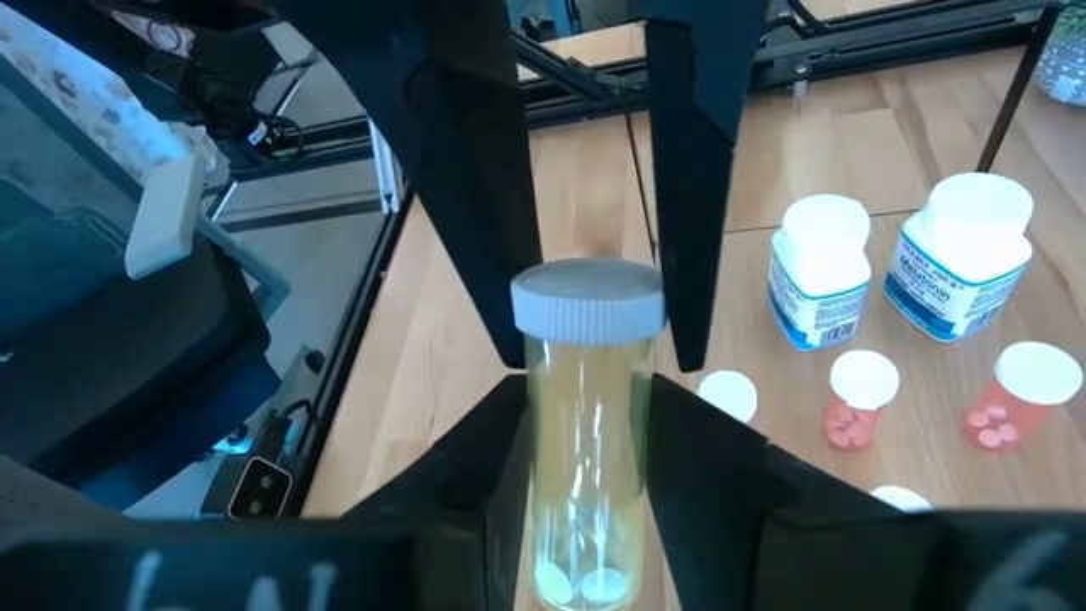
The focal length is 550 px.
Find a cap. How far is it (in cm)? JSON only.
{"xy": [866, 381], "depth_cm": 24.3}
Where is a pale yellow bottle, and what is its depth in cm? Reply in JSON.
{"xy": [586, 299], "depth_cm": 8.0}
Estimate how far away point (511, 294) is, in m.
0.092
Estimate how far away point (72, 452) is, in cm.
81.6
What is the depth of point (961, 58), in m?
0.500
